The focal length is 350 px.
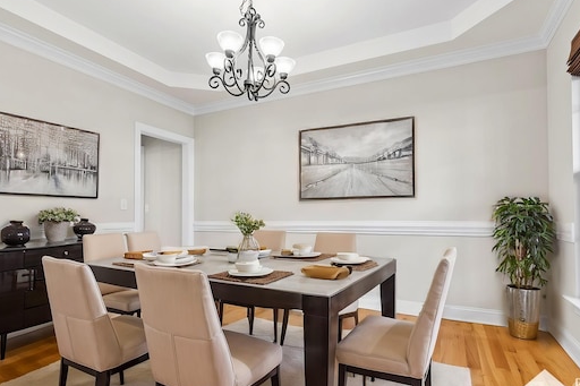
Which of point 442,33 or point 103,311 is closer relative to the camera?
point 103,311

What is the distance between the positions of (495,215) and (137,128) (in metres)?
3.96

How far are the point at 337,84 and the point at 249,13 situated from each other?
1.69 meters

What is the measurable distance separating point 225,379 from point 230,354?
5.1 inches

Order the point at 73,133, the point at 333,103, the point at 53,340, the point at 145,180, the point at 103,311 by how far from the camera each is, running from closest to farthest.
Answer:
the point at 103,311
the point at 53,340
the point at 73,133
the point at 333,103
the point at 145,180

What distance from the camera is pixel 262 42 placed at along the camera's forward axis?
244 cm

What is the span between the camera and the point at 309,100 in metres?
4.30

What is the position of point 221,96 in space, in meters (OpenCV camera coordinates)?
(-0.91, -1.27, 4.69)

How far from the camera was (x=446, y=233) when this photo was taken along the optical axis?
3511 mm

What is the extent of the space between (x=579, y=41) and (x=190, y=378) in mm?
3062

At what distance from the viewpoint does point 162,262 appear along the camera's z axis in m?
2.04

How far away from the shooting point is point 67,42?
3.25 meters

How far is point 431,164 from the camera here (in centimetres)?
362

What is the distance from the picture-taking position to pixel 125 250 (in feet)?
9.30

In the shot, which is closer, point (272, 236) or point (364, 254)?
point (272, 236)

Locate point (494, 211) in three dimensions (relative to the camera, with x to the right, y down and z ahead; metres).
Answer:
(1.91, 0.17, 3.32)

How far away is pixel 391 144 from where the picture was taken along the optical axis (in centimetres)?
380

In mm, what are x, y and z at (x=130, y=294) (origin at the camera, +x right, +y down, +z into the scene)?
(-1172, 752, 2527)

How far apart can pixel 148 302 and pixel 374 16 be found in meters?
3.00

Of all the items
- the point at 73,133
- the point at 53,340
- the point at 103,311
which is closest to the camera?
the point at 103,311

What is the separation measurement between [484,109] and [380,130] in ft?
3.25

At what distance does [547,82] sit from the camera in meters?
3.20

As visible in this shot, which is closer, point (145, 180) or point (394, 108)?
point (394, 108)
